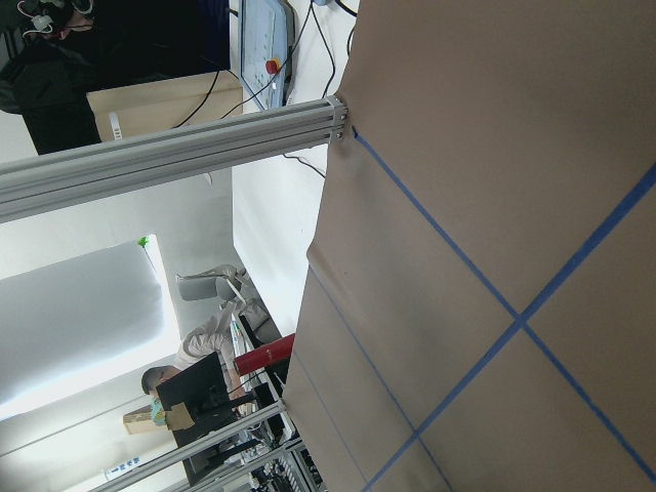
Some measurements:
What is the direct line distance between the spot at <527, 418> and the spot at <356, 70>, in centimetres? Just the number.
49.2
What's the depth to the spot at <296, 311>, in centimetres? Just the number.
152.7
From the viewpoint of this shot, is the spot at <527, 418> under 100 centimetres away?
Yes.
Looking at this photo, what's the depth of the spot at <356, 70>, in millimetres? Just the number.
643
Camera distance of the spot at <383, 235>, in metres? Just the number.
0.713
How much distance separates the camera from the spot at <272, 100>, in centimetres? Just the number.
110.8
